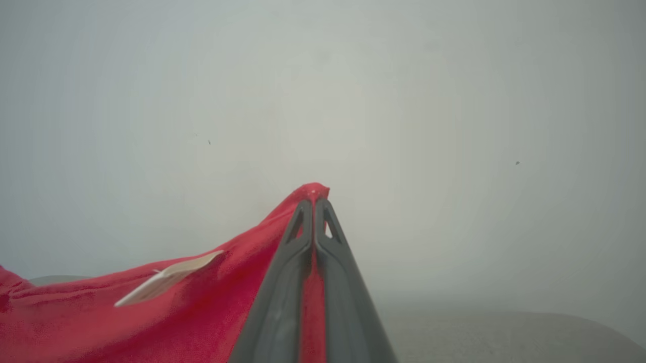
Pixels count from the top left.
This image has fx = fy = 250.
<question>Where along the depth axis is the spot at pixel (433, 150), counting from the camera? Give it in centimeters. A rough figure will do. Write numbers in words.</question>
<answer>forty-four centimetres</answer>
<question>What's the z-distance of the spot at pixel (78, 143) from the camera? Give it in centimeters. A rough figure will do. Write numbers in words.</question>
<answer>fifty-eight centimetres</answer>
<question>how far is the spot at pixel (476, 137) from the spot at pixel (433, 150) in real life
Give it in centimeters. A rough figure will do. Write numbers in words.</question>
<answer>seven centimetres</answer>
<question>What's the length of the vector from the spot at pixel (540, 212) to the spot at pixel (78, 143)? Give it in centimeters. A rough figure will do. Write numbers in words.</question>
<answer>one hundred three centimetres</answer>
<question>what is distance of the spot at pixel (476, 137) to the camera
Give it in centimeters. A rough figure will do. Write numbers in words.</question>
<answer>forty-two centimetres</answer>
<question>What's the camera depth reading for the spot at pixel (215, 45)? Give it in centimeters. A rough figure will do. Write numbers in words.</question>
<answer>forty-seven centimetres</answer>
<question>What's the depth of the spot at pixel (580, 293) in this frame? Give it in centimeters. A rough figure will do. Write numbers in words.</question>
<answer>forty-five centimetres</answer>
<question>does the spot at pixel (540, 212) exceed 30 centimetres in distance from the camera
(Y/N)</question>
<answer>Y</answer>
